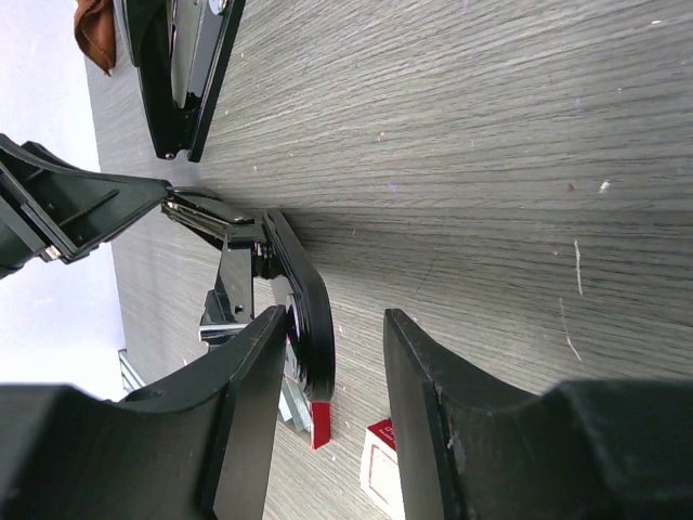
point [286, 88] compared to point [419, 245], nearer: point [419, 245]
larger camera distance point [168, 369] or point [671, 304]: point [168, 369]
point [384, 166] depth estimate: 19 centimeters
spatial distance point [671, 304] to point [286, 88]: 20 centimeters
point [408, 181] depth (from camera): 18 centimeters
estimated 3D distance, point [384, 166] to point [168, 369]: 45 centimeters
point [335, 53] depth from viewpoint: 20 centimeters
